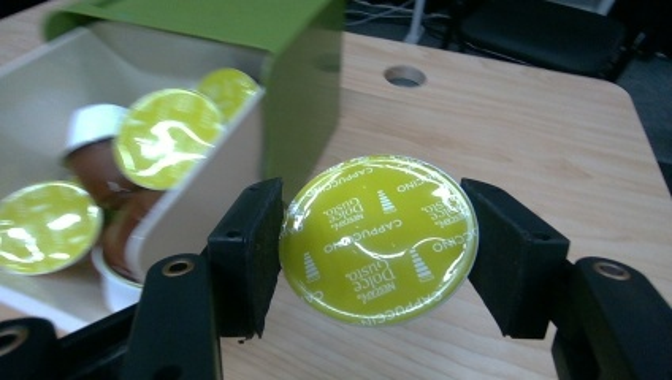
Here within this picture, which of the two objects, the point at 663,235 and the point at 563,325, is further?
the point at 663,235

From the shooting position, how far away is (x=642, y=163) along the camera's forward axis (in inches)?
12.37

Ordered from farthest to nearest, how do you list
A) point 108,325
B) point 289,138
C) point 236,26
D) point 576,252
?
point 576,252 → point 289,138 → point 236,26 → point 108,325

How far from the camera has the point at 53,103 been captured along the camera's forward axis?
201 millimetres

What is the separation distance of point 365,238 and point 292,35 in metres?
0.14

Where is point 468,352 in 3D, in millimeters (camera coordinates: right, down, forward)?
(78, 96, 201)

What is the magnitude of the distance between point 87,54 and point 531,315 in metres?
0.27

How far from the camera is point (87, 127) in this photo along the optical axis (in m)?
0.20

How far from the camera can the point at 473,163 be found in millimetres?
308

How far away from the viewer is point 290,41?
0.18 metres

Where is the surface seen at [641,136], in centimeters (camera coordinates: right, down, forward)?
(30.5, -5.3, 34.1)

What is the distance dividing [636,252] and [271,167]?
0.882 feet

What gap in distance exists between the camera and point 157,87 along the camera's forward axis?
24.1cm

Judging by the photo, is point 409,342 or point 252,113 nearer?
point 252,113

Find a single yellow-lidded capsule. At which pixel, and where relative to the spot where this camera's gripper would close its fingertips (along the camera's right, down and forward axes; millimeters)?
[379, 238], offset (1, 5, -34)

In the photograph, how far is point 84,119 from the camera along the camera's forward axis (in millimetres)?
198

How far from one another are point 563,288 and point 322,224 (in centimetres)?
5.1

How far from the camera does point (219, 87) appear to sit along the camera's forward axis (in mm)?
189
